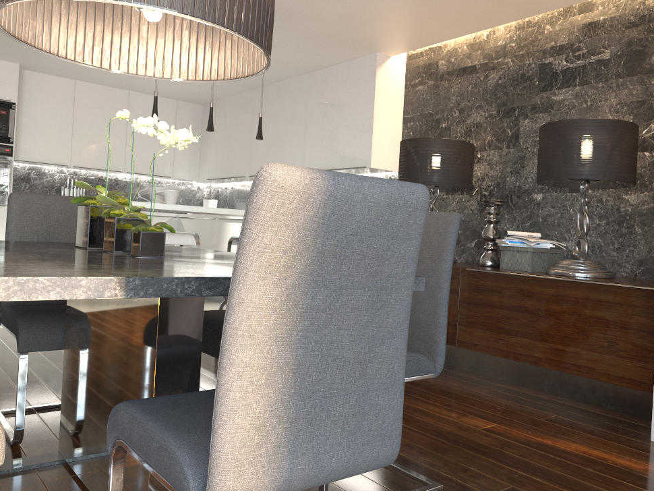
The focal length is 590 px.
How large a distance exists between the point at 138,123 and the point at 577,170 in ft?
7.90

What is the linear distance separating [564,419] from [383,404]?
214 centimetres

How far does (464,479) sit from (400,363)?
3.94 ft

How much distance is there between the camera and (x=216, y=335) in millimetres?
2338

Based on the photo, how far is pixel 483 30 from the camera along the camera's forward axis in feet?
14.6

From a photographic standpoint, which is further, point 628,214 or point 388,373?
point 628,214

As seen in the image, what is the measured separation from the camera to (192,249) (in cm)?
253

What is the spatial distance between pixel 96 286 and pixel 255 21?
1.02 metres

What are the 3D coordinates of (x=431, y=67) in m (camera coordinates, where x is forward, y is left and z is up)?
(5.18, -0.93, 1.58)

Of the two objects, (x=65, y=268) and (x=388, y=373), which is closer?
(x=388, y=373)

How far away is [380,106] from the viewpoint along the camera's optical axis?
5.30 meters

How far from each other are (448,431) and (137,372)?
5.06 ft

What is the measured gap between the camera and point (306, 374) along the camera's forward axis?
102cm

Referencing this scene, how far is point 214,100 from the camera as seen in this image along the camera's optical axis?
785 centimetres

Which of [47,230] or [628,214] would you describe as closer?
[47,230]

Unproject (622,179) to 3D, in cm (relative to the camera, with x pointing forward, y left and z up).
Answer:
(331, -172, 38)

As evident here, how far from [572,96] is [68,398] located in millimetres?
3579

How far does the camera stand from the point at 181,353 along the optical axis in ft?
5.18

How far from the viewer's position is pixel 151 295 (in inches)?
45.7

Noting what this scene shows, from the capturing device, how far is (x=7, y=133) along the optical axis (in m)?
6.73

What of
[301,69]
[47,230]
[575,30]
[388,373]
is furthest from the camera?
[301,69]

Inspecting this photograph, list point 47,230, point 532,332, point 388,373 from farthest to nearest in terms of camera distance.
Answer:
point 532,332 → point 47,230 → point 388,373

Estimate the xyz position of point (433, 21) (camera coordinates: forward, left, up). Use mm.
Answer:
(4392, -806, 1686)
